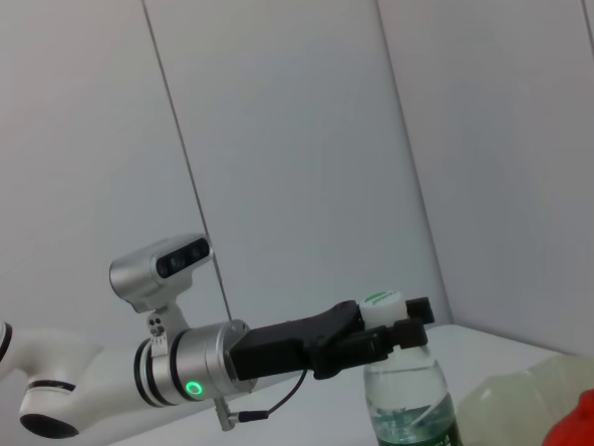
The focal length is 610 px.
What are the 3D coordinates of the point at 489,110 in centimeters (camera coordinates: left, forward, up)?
(-23.5, 74.5, 13.7)

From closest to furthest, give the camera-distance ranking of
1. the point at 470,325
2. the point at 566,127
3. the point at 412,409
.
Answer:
the point at 412,409, the point at 566,127, the point at 470,325

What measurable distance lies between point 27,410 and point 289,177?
50.5 cm

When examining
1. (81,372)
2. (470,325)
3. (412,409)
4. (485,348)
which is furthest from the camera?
(470,325)

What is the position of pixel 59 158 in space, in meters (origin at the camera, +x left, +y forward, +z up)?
(0.313, 0.817, 0.085)

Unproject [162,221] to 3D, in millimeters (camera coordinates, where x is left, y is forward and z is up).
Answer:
(189, 856, 2)

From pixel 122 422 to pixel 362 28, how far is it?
668 millimetres

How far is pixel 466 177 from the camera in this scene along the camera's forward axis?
32.68 inches

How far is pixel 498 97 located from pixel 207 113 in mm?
395

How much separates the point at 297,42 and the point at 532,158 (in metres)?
0.39

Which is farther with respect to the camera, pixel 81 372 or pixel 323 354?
pixel 81 372

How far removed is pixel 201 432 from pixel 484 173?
49.2cm

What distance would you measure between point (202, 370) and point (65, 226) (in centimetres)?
43.1

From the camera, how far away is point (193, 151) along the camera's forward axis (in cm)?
86.6

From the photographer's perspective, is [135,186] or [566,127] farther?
[135,186]

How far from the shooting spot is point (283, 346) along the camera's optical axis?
1.482 feet

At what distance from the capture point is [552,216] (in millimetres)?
688

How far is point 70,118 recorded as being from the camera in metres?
0.82

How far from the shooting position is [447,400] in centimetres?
44.1

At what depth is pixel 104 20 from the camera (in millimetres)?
829

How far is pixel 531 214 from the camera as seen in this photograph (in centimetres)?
72.2

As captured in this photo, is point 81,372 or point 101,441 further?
point 101,441

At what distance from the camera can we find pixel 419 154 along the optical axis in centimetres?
93.3
